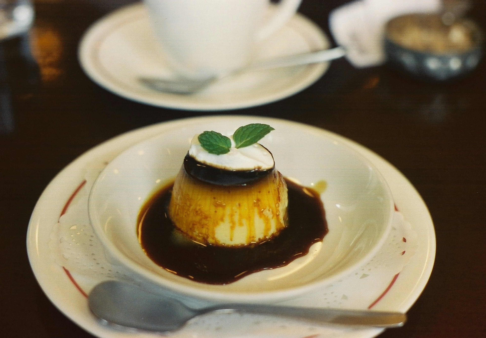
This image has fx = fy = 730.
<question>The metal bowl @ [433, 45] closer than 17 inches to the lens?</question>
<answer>no</answer>
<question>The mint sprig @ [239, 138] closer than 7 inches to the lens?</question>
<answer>no</answer>
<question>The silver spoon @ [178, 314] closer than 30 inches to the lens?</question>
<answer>yes</answer>
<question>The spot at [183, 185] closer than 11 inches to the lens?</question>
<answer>no</answer>
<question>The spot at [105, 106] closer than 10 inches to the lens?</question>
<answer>no</answer>
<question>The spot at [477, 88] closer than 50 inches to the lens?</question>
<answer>yes</answer>
